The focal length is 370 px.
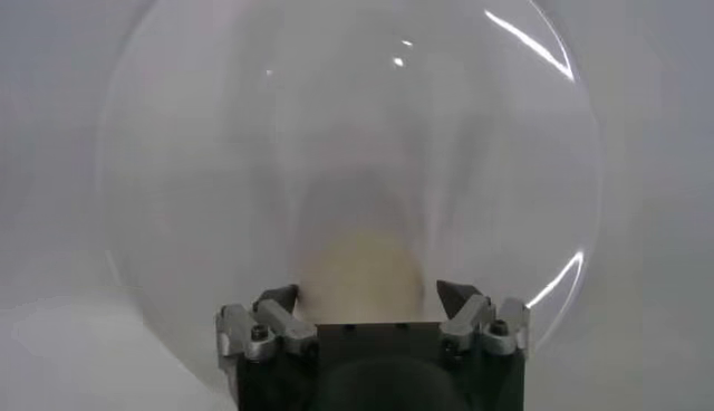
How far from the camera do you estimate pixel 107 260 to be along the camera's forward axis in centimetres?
23.8

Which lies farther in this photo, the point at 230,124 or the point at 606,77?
the point at 606,77

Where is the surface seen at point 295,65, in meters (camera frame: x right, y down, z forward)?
(-0.044, -0.097, 0.247)

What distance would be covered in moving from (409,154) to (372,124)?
0.033 meters

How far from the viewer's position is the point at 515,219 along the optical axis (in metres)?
0.261

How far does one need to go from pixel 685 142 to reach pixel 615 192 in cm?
7.0

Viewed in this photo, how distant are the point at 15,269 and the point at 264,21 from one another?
0.224 meters

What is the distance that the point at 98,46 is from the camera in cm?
24.2

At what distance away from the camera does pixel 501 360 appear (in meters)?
0.142

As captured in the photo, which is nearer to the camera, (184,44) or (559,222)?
(184,44)

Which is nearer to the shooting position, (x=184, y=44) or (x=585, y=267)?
(x=184, y=44)

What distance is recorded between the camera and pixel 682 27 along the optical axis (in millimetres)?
281

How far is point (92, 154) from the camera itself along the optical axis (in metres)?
0.239

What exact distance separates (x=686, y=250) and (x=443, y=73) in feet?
0.747

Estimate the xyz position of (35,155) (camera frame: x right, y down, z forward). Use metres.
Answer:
(-0.210, -0.035, 0.236)

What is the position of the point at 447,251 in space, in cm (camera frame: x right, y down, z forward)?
(6.0, 2.9, 25.6)

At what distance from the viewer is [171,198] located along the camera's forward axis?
230 mm

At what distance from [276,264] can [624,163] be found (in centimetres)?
26.4

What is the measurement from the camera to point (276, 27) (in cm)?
24.3

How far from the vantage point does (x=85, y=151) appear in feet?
0.785

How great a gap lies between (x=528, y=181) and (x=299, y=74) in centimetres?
17.6
